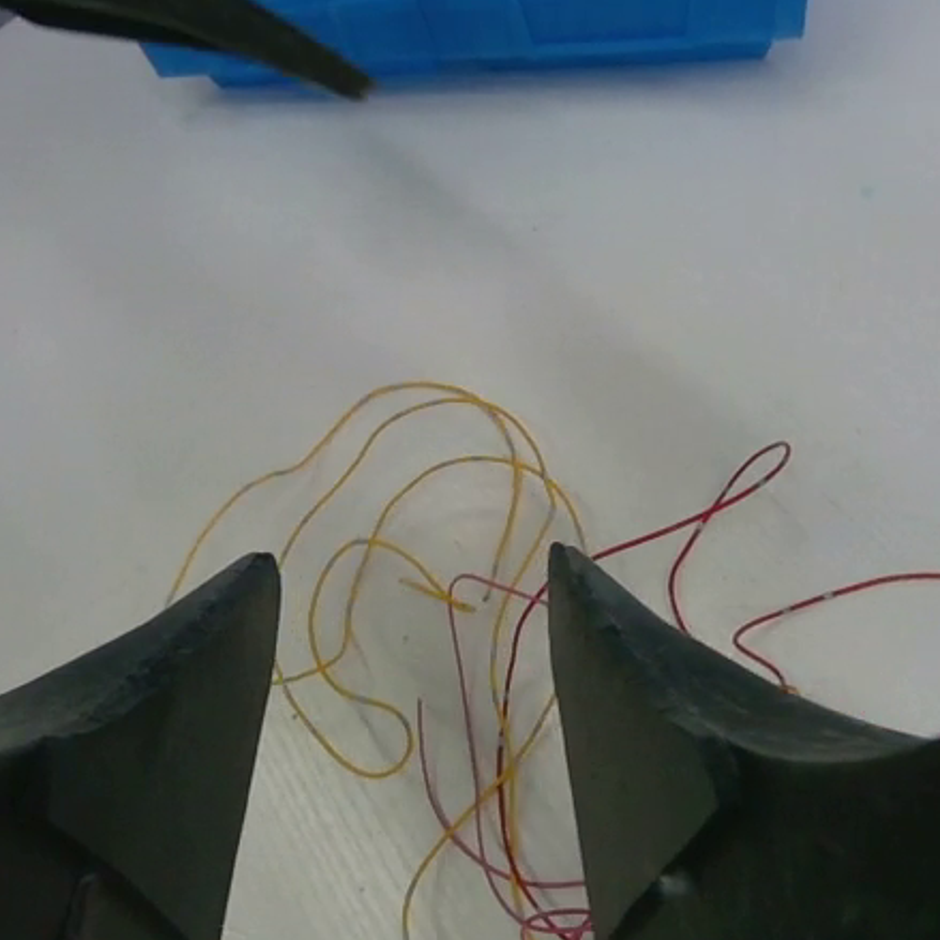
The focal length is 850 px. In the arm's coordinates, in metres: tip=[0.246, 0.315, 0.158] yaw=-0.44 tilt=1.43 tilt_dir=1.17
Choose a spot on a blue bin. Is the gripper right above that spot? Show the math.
Blue bin: at (405, 5)
Where the gripper would land: (533, 742)
Error right in the picture ≈ -0.024 m
Error up in the picture ≈ 0.288 m
Picture right, in the arm's axes = (cos(yaw), sin(yaw)) = (cos(-0.44), sin(-0.44)) = (0.905, -0.426)
Picture up, in the arm's axes = (-sin(yaw), cos(yaw)) = (0.426, 0.905)
Move = error right * picture right + error up * picture up = -0.024 * (0.905, -0.426) + 0.288 * (0.426, 0.905) = (0.101, 0.271) m
Target = tip + move = (0.246, 0.315) + (0.101, 0.271) = (0.347, 0.586) m
Length of the move = sqrt(0.101^2 + 0.271^2) = 0.289 m
Lined up (within 0.02 m)? 0.289 >= 0.02, so no
